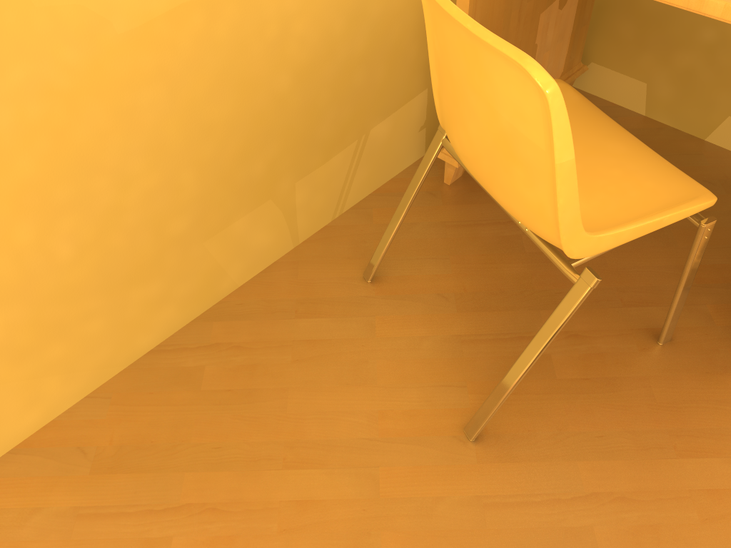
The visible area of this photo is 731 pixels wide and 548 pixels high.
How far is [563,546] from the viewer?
1.17 metres

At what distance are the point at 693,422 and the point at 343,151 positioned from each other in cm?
103

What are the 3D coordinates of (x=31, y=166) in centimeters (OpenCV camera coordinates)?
(-56, -18, 107)

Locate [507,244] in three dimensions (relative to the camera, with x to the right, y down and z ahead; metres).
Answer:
(0.38, -0.08, 1.69)

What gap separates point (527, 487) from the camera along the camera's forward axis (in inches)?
49.1

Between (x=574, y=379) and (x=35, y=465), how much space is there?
117 centimetres

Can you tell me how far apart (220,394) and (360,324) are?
36 cm

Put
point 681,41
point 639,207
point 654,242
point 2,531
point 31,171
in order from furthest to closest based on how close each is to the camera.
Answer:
1. point 681,41
2. point 654,242
3. point 2,531
4. point 639,207
5. point 31,171

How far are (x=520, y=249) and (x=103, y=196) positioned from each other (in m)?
1.03

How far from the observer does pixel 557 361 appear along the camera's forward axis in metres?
1.44

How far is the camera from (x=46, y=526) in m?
1.24

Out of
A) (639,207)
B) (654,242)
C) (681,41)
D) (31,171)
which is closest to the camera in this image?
(31,171)

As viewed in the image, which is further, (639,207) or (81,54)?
(639,207)

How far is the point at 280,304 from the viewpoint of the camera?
1.59 metres

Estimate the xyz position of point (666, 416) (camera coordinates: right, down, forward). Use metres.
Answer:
(0.64, 0.30, 1.34)

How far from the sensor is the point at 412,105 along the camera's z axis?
1.78 metres

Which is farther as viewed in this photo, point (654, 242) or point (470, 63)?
point (654, 242)

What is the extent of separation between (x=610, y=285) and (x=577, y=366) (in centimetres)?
27

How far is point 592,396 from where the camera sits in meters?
1.38

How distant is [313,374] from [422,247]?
48 cm

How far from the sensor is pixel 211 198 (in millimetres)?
1404

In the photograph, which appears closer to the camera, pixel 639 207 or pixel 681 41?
pixel 639 207

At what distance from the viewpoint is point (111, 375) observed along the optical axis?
4.79 ft
